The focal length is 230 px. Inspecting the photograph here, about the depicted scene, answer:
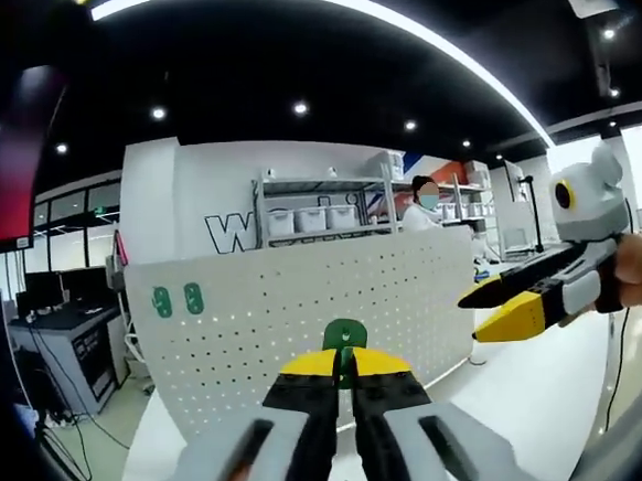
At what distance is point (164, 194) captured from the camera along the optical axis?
2078 millimetres

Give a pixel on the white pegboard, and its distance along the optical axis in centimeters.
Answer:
(311, 311), 34.8 centimeters

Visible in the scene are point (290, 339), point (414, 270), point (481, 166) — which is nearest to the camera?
point (290, 339)

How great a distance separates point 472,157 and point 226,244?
5.055m

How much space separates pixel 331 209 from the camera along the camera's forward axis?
2.414m

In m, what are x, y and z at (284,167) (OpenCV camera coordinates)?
(-0.485, -0.940, 2.878)

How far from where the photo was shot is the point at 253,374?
0.306m

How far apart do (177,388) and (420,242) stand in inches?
20.35

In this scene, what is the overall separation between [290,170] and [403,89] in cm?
182.6

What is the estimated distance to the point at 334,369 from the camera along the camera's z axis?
89 mm

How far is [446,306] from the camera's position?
45.6 cm

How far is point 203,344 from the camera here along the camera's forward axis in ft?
0.936

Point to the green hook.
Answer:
[345,334]

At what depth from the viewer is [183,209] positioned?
2.378 meters

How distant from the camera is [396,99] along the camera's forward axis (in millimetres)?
2587

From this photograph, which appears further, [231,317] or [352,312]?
[352,312]

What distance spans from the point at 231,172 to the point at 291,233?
1171mm

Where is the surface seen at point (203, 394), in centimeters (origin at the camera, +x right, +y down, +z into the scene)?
(-19.1, 24.0, 27.4)

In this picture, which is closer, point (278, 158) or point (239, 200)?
point (239, 200)
